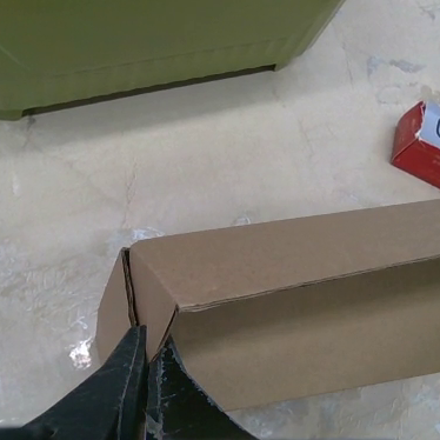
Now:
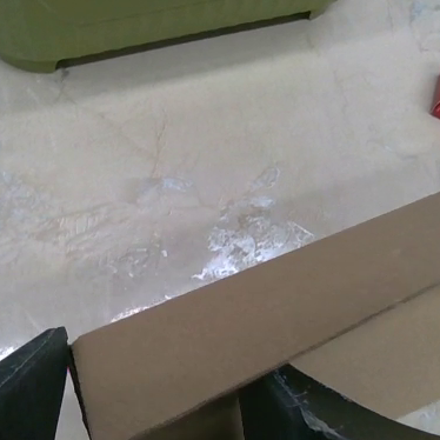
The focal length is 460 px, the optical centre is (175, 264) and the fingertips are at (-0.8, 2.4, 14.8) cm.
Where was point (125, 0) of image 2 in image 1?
[95, 53]
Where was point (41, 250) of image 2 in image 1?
[7, 306]
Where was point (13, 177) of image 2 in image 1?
out of view
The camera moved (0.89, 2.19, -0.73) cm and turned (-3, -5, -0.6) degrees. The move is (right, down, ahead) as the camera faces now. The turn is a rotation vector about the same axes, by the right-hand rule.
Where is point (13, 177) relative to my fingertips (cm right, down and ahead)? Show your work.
In image 1: out of view, so can't triangulate
Depth by eye ≈ 34.9 cm
Right of the camera = (x - centre x) × depth / focal length = (13 - 175) × 34.9 / 460 = -12.3 cm
Down from the camera = (y - centre y) × depth / focal length = (177 - 264) × 34.9 / 460 = -6.6 cm
From the fingertips = (right, down, depth) - fingertips = (-12.3, -6.6, 34.9) - (-0.8, 2.4, 14.8) = (-11.5, -9.0, 20.1) cm
Between the fingers? no
